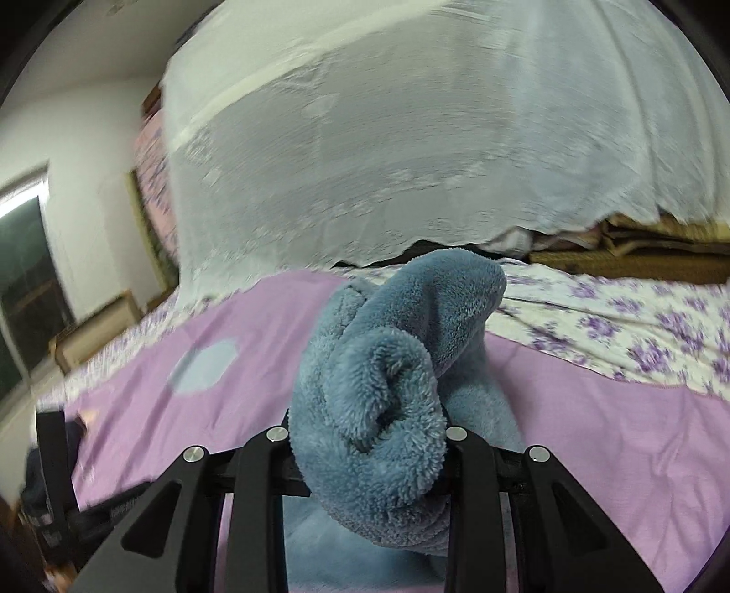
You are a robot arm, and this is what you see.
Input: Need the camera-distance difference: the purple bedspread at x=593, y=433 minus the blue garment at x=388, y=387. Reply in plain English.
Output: About 10.6 cm further away.
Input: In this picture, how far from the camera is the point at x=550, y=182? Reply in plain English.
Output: Roughly 41.9 cm from the viewpoint.
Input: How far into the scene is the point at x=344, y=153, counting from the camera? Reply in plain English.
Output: Maybe 59.5 cm.
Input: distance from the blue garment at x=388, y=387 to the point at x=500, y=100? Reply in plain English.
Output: Estimated: 58.6 cm.
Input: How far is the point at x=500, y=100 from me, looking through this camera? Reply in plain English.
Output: It's roughly 39.1 cm from the lens.
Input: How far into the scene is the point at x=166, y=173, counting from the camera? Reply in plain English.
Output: Roughly 105.3 cm from the viewpoint.
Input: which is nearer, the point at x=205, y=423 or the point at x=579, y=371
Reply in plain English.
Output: The point at x=579, y=371, by the look of it.
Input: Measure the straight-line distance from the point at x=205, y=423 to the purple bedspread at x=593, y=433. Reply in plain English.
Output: Roughly 44.8 cm in a straight line.
